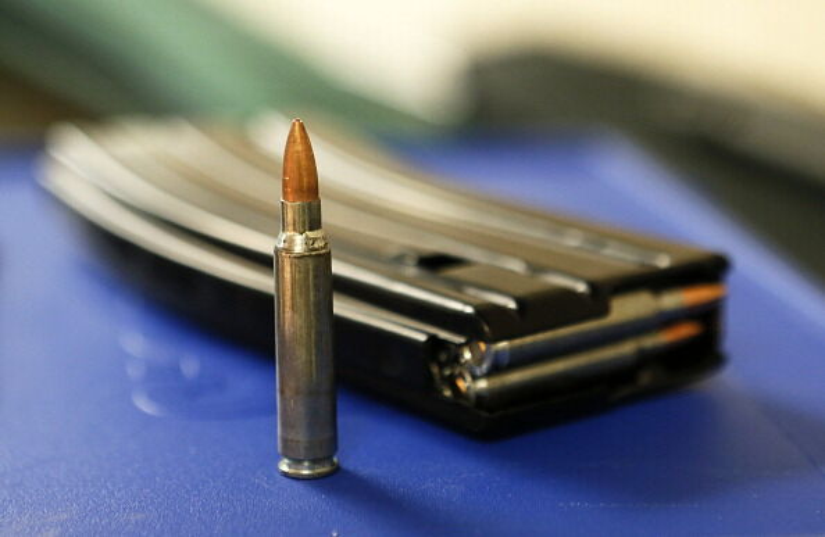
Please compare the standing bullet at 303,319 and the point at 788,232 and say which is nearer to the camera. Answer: the standing bullet at 303,319
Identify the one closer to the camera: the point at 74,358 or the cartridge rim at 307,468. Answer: the cartridge rim at 307,468
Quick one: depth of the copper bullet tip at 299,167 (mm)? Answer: 301 millimeters
